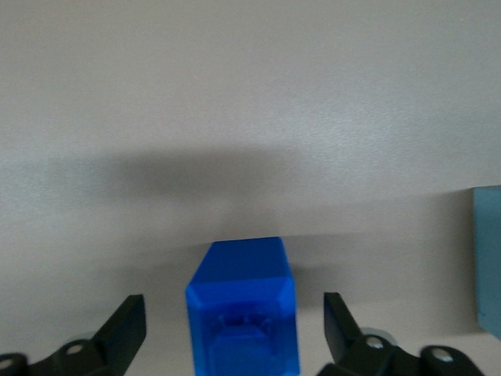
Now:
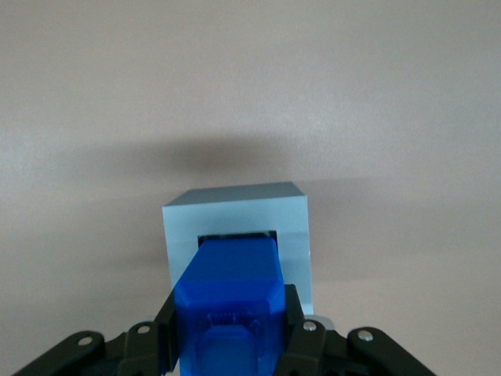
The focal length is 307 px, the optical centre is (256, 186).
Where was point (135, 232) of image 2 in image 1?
[388, 253]
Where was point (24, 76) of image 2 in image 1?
[249, 39]
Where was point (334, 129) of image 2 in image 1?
out of view
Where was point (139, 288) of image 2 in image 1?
[387, 330]
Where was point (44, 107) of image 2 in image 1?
[273, 81]
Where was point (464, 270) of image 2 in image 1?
out of view
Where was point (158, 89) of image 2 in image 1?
[431, 55]
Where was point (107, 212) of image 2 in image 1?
[350, 226]
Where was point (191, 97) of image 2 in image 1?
[476, 66]
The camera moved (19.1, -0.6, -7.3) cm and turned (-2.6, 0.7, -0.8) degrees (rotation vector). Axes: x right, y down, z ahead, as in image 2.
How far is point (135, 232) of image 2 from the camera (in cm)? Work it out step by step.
Match in image 1: (388, 253)
Lens distortion: small
Corrected for the turn = (388, 253) rotated by (2.6, -0.7, 0.8) degrees = (382, 240)
Parallax in x = 382 - 135 = 247 px
Pixels from centre = 382 - 256 = 126 px
Depth = (focal length * move right - pixels from centre * move ahead) / parallax = (307 * 19.1 - 126 * (-7.3)) / 247 = (5863.7 - (-919.8)) / 247 = 6783.5 / 247 = 27.5 cm
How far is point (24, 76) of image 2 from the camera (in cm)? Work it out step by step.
Match in image 1: (249, 39)
Lens distortion: small
Corrected for the turn = (249, 39) rotated by (2.6, -0.7, 0.8) degrees = (247, 21)
Parallax in x = 247 - 24 = 223 px
Pixels from centre = 247 - 256 = -9 px
Depth = (focal length * move right - pixels from centre * move ahead) / parallax = (307 * 19.1 - (-9) * (-7.3)) / 223 = (5863.7 - 65.7) / 223 = 5798 / 223 = 26.0 cm
